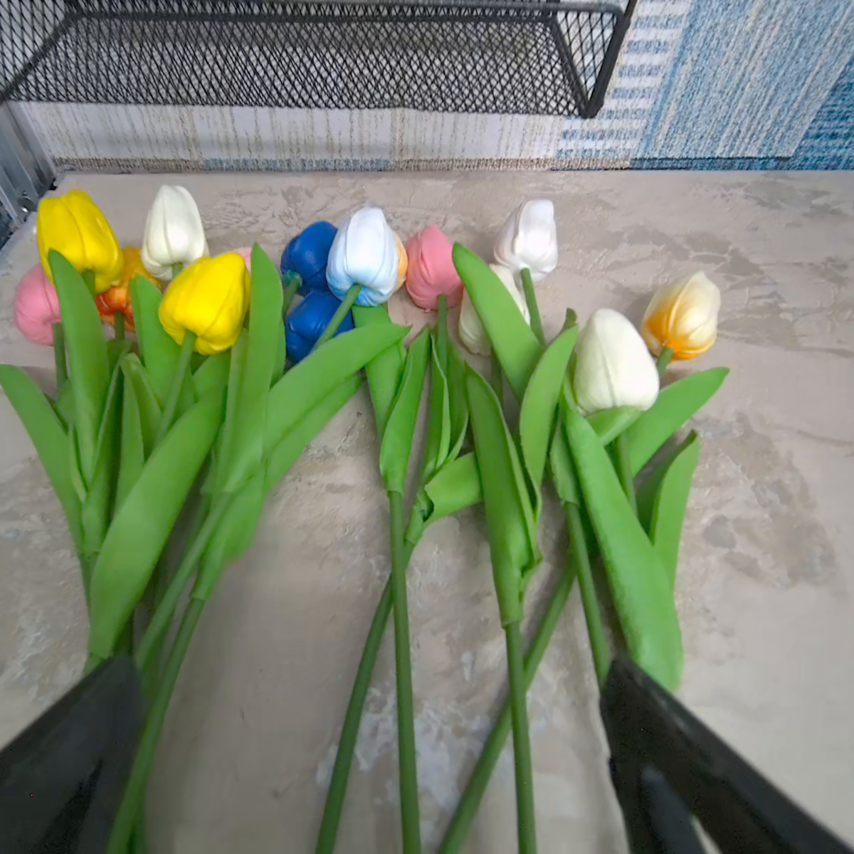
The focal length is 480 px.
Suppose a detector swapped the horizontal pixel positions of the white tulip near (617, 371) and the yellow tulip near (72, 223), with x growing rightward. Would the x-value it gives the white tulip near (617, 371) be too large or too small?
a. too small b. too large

a

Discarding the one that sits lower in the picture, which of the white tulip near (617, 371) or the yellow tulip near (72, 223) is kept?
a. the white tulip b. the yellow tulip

b

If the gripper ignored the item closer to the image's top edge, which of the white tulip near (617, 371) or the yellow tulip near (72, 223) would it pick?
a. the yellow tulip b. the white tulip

b

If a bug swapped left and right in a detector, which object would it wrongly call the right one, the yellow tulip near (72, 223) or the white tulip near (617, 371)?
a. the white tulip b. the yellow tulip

b

